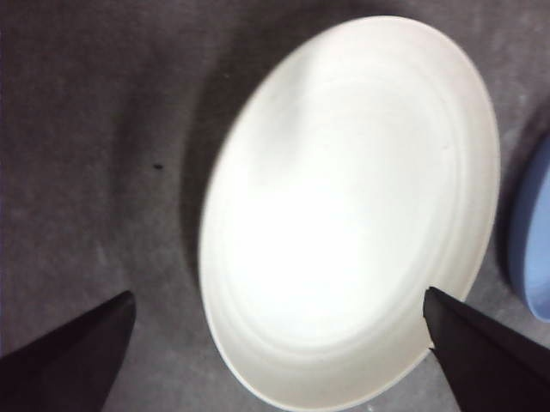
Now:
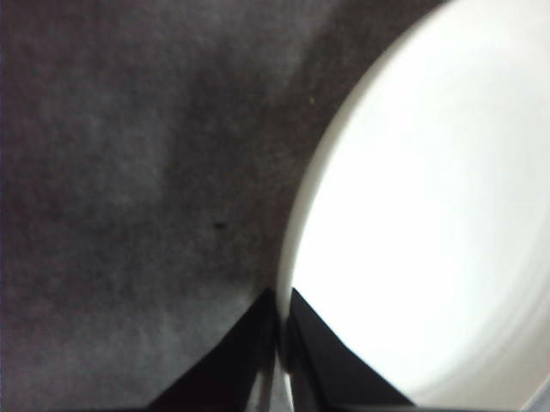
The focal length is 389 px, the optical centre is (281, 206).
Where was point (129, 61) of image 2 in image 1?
[84, 40]
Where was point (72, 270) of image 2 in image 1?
[44, 189]
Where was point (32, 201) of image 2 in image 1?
[16, 133]
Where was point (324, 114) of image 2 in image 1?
[238, 86]
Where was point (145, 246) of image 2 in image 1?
[99, 176]
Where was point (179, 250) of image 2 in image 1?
[125, 182]
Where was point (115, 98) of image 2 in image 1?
[75, 65]
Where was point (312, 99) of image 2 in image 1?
[227, 75]
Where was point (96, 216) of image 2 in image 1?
[61, 149]
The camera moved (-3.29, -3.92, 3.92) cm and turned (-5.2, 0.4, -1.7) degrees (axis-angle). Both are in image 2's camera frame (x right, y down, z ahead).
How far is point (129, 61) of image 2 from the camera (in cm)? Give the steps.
In image 1: (84, 40)
Lens distortion: small
With the camera's turn undone = (84, 40) rotated by (5.2, -0.4, 1.7) degrees = (77, -10)
Disparity in y = -10 - 61 = -71 px
Pixels from centre = -10 - 206 = -216 px
Depth = (focal length · move down - pixels from centre · move ahead) / disparity = (389 · (-3.92) - (-216) · 3.92) / (-71) = (-1524.88 - (-846.72)) / (-71) = -678.16 / (-71) = 9.6 cm
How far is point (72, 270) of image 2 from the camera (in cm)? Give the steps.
In image 1: (44, 189)
Lens distortion: small
With the camera's turn undone = (44, 189) rotated by (5.2, -0.4, 1.7) degrees = (39, 146)
Disparity in y = 146 - 270 = -124 px
Pixels from centre = 146 - 206 = -60 px
Depth = (focal length · move down - pixels from centre · move ahead) / disparity = (389 · (-3.92) - (-60) · 3.92) / (-124) = (-1524.88 - (-235.2)) / (-124) = -1289.68 / (-124) = 10.4 cm
